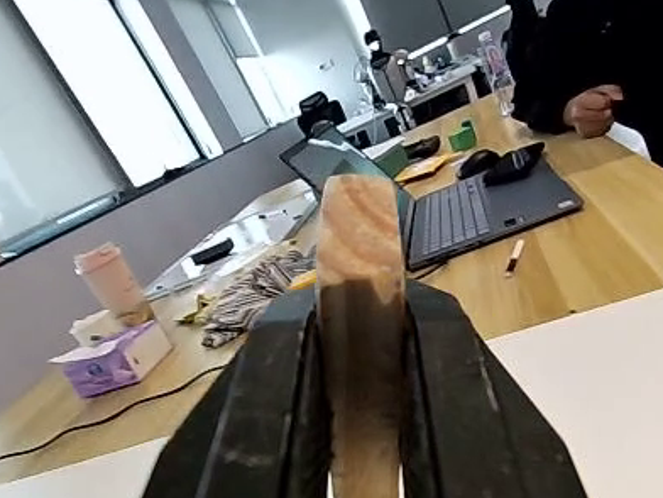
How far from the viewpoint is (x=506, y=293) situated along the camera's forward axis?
55.1cm

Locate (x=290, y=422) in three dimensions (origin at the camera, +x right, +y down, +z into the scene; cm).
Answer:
(-0.5, 2.1, 6.1)

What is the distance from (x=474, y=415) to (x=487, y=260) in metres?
0.616

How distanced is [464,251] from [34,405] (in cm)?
91.3

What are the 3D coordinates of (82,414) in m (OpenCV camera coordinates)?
(-0.411, 0.273, 0.854)

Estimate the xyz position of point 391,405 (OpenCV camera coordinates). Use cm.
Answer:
(1.0, 2.6, 8.2)

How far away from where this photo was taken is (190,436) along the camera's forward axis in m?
0.061

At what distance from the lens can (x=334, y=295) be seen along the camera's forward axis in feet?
0.253

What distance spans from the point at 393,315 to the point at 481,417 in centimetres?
2.2

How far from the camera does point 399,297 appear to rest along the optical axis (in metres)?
0.078

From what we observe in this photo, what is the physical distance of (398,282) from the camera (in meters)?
0.077

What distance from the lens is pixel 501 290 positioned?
0.564 m

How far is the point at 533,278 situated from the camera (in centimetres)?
55.3

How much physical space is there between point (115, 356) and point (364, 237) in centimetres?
85.8

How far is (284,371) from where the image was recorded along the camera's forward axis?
0.228ft

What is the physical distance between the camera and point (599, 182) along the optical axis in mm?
731
